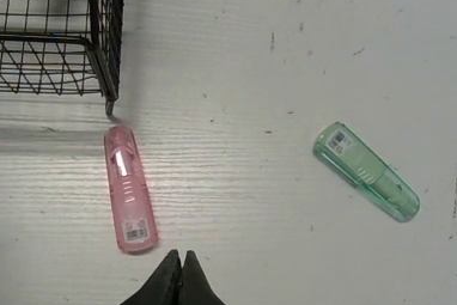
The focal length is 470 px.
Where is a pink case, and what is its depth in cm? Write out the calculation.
Pixel: (129, 189)
Edge pixels: (113, 127), (140, 253)
Apparent span = √((140 − 113)² + (253 − 127)²) = 129 px
True span ≈ 8.7 cm
Depth = focal length × true span ÷ apparent span = 470 × 8.7 ÷ 129 = 31.7 cm
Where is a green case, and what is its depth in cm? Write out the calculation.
Pixel: (366, 170)
Edge pixels: (321, 132), (412, 218)
Apparent span = √((412 − 321)² + (218 − 132)²) = 125 px
True span ≈ 8.5 cm
Depth = focal length × true span ÷ apparent span = 470 × 8.5 ÷ 125 = 32.0 cm
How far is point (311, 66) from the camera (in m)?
0.34
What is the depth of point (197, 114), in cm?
33.0
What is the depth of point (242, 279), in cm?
31.7
